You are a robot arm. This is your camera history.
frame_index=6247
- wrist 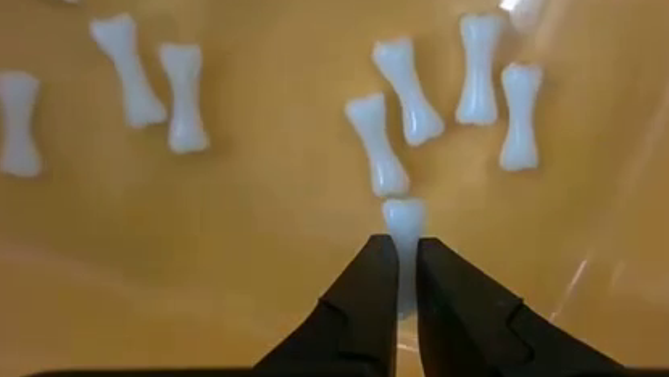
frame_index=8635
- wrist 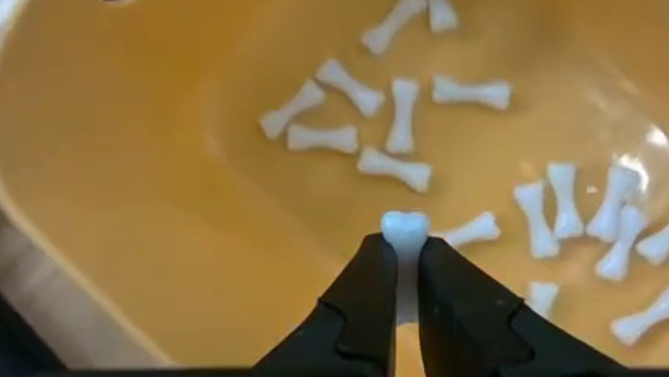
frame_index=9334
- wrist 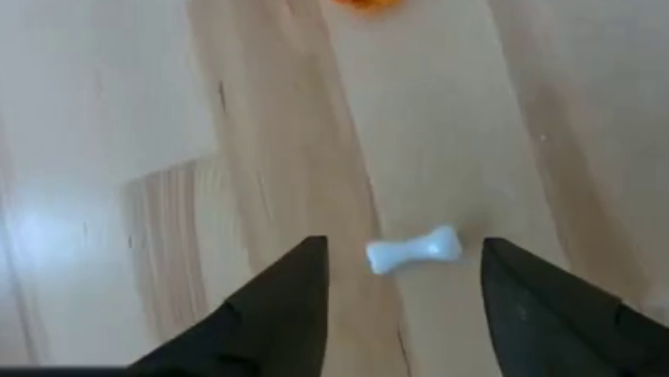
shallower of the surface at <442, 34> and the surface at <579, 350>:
the surface at <579, 350>
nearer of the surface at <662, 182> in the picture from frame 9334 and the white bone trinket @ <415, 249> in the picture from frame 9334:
the surface at <662, 182> in the picture from frame 9334
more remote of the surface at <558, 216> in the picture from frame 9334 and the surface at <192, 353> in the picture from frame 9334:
the surface at <558, 216> in the picture from frame 9334
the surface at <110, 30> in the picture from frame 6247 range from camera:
0.115 m
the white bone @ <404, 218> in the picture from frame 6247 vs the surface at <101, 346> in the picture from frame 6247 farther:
the surface at <101, 346> in the picture from frame 6247
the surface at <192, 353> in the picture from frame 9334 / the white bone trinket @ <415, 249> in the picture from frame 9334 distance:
0.085 m
